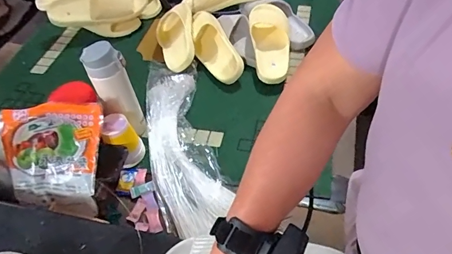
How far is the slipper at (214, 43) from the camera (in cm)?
93.2
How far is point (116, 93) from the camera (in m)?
0.68
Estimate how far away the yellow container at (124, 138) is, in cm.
71.5
